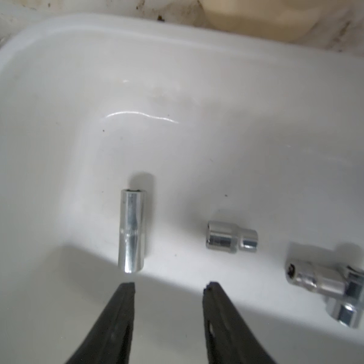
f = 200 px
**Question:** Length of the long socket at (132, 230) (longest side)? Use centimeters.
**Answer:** Best guess, 5.3 cm.

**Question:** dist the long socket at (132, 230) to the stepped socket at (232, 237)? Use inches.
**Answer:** I get 2.5 in.

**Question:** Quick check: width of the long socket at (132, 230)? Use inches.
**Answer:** Approximately 0.7 in.

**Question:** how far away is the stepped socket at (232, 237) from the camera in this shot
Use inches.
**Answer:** 4.7 in or so.

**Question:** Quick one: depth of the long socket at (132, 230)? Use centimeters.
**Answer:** Maybe 13.6 cm.

